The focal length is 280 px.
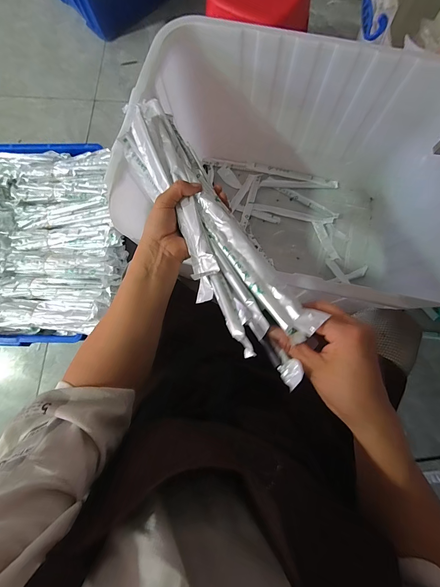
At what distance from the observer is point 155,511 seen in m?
0.19

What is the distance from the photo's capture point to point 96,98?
1018mm

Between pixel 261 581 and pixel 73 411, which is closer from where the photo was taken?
pixel 261 581

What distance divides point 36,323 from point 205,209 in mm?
527

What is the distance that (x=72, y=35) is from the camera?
3.507ft

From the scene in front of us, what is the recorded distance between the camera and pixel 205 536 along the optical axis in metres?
0.19

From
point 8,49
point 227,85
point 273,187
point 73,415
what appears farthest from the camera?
point 8,49

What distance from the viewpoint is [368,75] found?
0.57 m

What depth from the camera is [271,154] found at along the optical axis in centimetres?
87.5

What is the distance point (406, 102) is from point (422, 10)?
528 millimetres

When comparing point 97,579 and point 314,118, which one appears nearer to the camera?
point 97,579

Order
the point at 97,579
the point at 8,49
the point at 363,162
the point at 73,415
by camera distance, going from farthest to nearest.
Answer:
the point at 8,49 → the point at 363,162 → the point at 73,415 → the point at 97,579

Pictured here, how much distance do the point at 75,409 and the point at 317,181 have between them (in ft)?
3.05

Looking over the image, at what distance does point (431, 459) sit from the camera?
801 millimetres

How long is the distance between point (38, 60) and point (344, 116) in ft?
3.96

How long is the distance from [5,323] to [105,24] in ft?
3.78

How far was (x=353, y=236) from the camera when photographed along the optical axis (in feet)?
2.94

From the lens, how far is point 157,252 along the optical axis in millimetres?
327

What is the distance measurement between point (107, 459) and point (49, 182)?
0.69m

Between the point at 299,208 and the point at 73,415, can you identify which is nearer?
the point at 73,415

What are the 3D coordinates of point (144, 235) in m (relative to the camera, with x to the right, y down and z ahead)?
(-0.089, -0.071, 0.331)

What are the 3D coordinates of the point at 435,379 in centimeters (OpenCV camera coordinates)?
(64.8, 25.4, 83.7)

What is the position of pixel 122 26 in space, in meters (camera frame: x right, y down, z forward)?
(-0.379, -1.054, 1.051)
